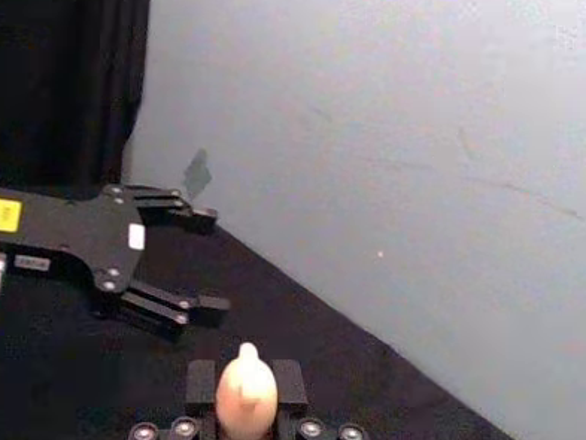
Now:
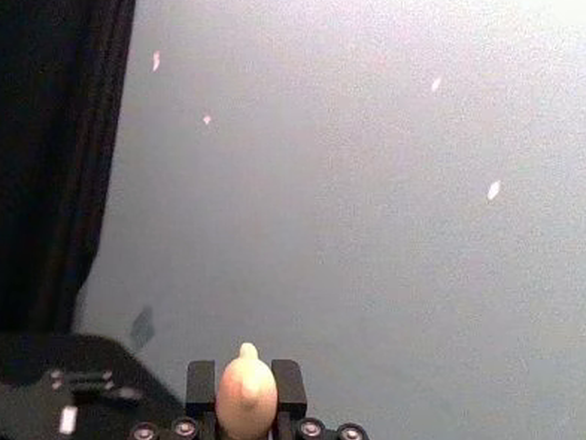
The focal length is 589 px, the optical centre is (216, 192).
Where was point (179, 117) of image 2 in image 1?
out of view
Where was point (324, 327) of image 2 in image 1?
[415, 145]
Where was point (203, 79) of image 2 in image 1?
out of view
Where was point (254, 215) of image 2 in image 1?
[324, 29]
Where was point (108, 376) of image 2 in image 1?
[175, 194]
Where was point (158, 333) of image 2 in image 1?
[216, 177]
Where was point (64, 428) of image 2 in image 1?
[133, 245]
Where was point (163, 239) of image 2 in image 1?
[215, 74]
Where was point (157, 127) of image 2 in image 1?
out of view
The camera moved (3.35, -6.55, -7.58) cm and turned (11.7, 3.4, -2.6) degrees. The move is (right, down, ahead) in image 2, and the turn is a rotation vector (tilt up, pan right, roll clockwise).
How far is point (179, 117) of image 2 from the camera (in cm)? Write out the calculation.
Same point in image 1: out of view, so can't triangulate
Depth by eye ≈ 87.5 cm
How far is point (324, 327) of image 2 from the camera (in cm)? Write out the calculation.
Same point in image 1: (415, 145)
Lens distortion: small
Corrected for the turn = (415, 145) rotated by (-11.7, -3.4, 2.6) degrees = (377, 274)
Shift in x = 377 - 324 = 53 px
Pixels from centre = 377 - 216 = 161 px
Depth = (focal length · move right - pixels from centre · move ahead) / shift = (589 · 3.35 - 161 · (-7.58)) / 53 = (1973.15 - (-1220.38)) / 53 = 3193.53 / 53 = 60.3 cm
